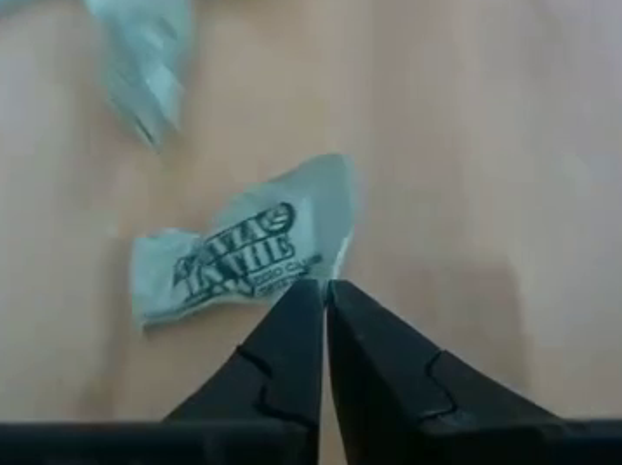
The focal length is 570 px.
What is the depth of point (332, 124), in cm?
13.9
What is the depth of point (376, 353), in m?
0.08
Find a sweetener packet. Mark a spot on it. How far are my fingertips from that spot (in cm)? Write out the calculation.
Where the fingertips would meet: at (336, 311), depth ≈ 10.9 cm
Sweetener packet: at (275, 242), depth ≈ 12.5 cm
Forward = object depth − fingertip depth = 12.5 − 10.9 = 1.6 cm
Right of the fingertips ≈ -1.2 cm
Down from the fingertips ≈ -1.3 cm
Straight-line distance = √(forward² + right² + down²) = √(1.6² + (-1.2)² + (-1.3)²) = 2.4 cm
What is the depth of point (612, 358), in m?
0.12
